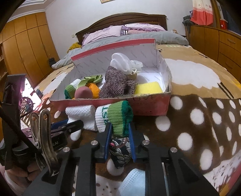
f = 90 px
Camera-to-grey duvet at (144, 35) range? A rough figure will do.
707mm
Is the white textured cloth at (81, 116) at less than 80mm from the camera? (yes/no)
No
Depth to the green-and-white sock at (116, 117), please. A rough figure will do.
114mm
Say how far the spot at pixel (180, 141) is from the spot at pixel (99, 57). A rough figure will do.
288mm
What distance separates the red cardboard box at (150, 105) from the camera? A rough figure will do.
130mm
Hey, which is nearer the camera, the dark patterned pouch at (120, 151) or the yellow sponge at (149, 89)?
The dark patterned pouch
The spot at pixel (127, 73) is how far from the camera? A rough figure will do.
162mm
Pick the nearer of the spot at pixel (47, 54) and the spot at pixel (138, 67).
The spot at pixel (138, 67)
